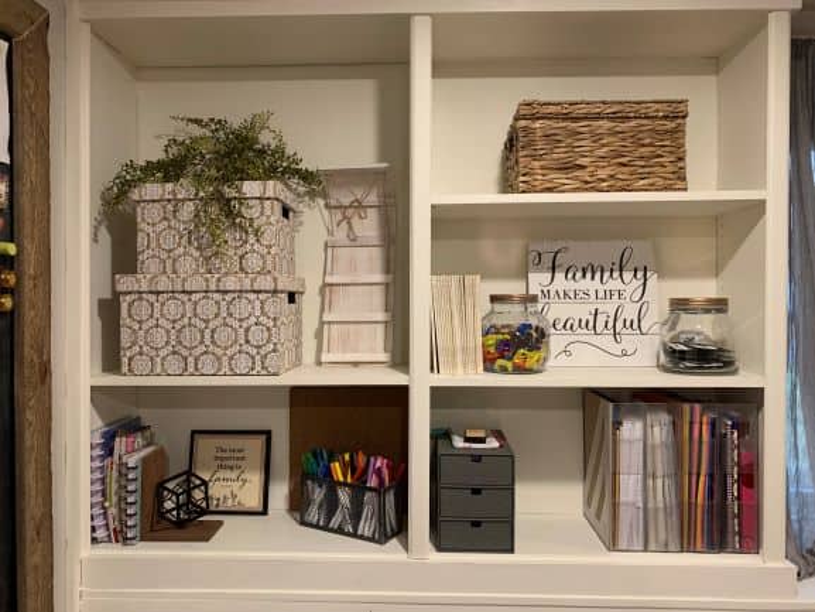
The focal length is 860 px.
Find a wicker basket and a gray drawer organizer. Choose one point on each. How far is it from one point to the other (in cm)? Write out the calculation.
Wicker basket: at (596, 146), depth ≈ 164.1 cm
Gray drawer organizer: at (472, 499), depth ≈ 163.8 cm
Difference in the image plane ≈ 71.6 cm
Depth difference = 164.1 − 163.8 = 0.3 cm
Distance = √(difference in the image plane² + depth difference²) = √(71.6² + 0.3²) = 71.6 cm
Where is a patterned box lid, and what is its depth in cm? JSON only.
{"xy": [206, 283], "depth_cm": 164.7}
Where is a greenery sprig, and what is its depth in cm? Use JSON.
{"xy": [218, 171], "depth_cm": 166.8}
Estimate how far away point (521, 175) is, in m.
1.655
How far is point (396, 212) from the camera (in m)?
1.870
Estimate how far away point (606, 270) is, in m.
1.821
